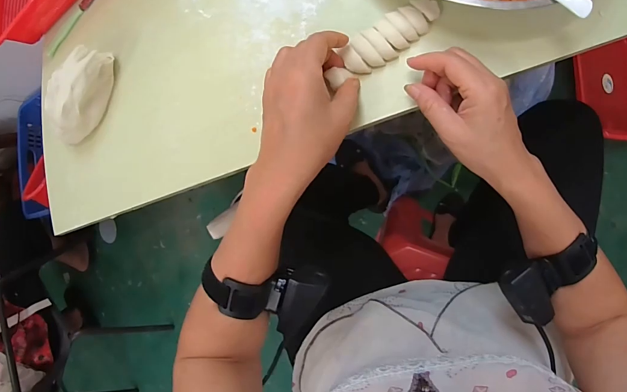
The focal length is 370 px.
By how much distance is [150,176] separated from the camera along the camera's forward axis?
1.209 feet

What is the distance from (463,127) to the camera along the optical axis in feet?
0.833

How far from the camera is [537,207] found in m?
0.256

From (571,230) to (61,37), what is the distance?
0.671 meters

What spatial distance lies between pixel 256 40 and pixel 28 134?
3.736 ft

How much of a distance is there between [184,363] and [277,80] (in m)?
0.253

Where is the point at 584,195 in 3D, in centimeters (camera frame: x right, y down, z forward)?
(38.3, 1.3, 42.6)

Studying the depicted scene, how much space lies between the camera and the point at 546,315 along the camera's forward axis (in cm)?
27.3

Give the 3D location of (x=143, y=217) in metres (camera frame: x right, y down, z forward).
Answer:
(-0.604, 0.090, 1.220)

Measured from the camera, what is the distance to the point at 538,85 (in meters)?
0.781

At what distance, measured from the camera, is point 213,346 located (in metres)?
0.294

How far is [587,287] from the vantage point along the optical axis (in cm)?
25.7

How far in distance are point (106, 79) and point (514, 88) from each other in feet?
2.650

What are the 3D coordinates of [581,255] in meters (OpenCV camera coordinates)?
(0.225, 0.060, 0.253)

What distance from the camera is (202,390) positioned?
10.31 inches

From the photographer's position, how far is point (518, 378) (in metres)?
0.220
